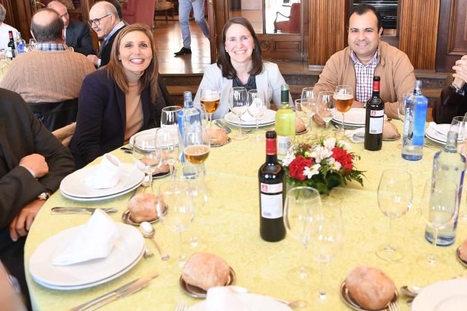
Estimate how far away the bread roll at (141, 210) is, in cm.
133.6
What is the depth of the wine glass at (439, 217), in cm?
118.8
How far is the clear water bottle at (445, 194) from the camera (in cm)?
120.6
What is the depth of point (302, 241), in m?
1.026
